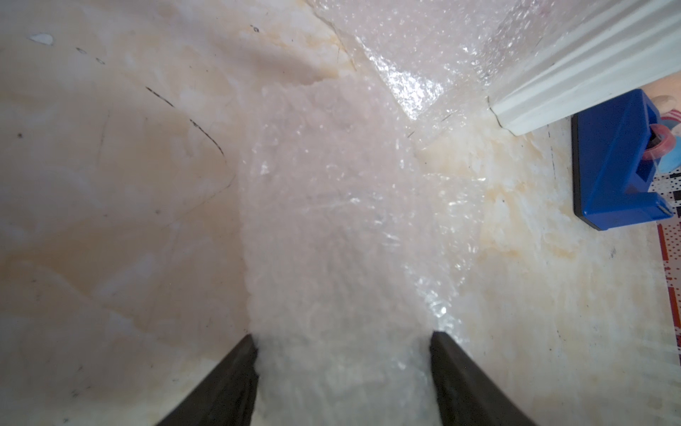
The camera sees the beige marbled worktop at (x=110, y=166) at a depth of 11 cm.
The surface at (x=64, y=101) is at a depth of 11 cm.
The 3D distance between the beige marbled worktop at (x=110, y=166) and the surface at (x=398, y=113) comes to 18 cm.
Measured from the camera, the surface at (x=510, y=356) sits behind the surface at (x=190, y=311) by 9 cm.
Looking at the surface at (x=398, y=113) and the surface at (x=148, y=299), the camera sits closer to the surface at (x=148, y=299).
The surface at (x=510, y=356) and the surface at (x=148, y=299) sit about 27 cm from each other.
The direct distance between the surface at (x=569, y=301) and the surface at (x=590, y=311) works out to 5 cm.
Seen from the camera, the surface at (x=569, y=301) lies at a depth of 27 cm.
